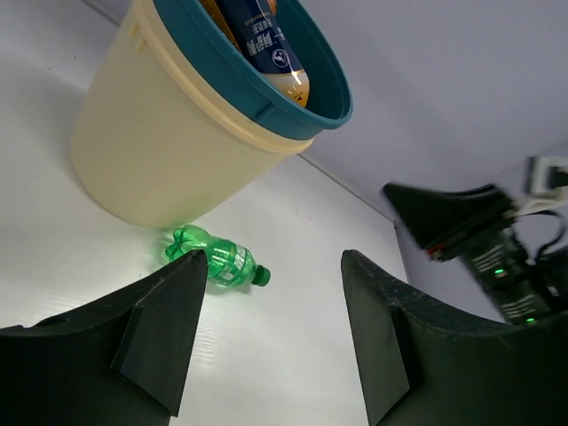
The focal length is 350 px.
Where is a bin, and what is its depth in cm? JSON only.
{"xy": [160, 150], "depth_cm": 33.0}
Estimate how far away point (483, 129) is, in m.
0.856
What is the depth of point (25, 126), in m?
0.406
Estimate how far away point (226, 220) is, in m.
0.576
